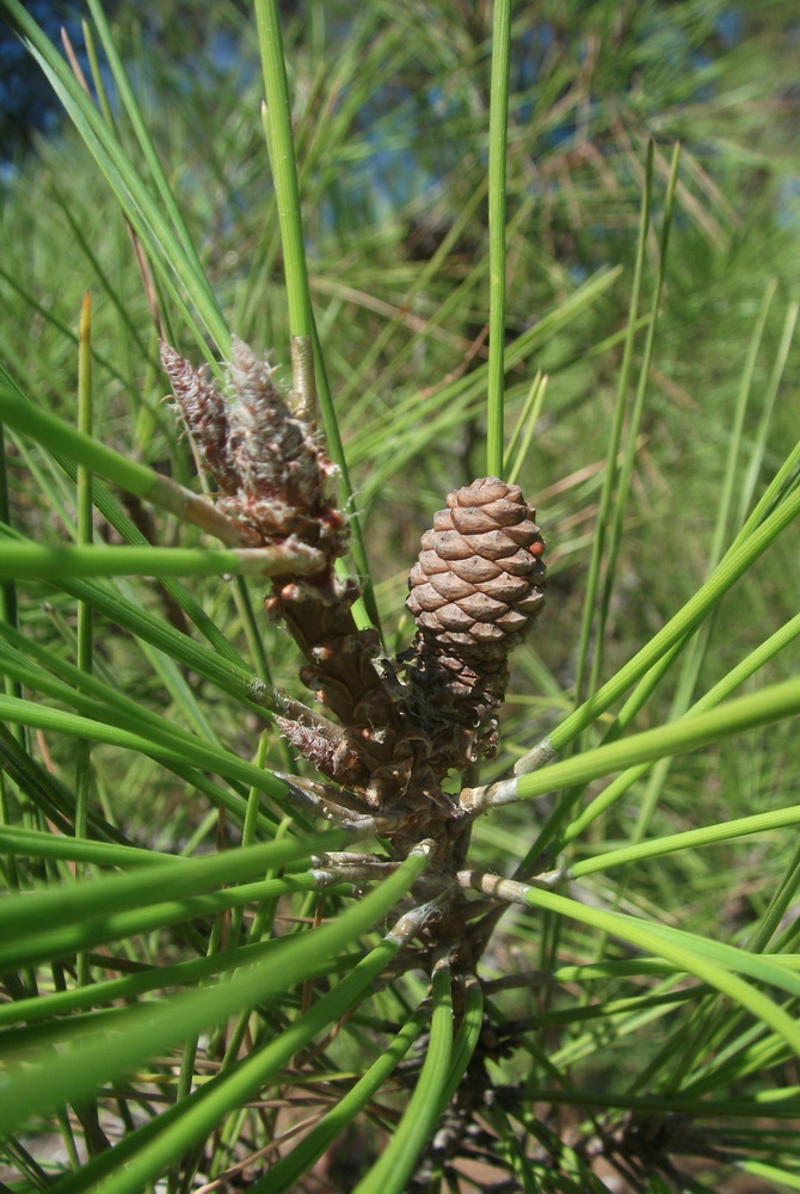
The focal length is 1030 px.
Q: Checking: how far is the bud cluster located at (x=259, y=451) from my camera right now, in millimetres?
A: It's 91 millimetres away.
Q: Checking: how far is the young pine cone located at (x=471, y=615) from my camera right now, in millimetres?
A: It's 119 millimetres away.
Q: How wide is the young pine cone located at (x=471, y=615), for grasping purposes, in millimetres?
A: Approximately 15 millimetres.
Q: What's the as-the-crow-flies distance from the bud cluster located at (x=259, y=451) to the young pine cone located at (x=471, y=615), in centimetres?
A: Straight line: 3.8 centimetres.
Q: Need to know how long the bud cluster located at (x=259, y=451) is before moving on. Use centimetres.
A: Estimated 2.5 centimetres.
